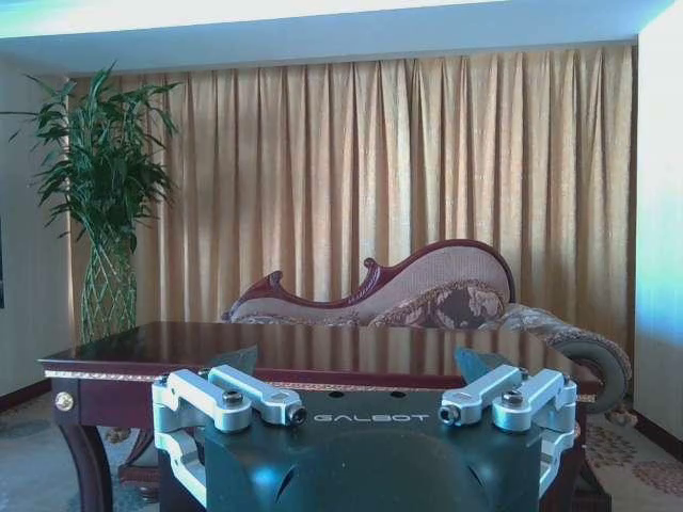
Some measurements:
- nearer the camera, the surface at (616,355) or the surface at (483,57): the surface at (616,355)
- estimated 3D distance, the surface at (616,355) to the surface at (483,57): 2.23 m
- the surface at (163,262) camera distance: 3.16 m
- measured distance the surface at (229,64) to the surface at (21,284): 2.10 m
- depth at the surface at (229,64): 2.96 m
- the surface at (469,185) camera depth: 2.92 m
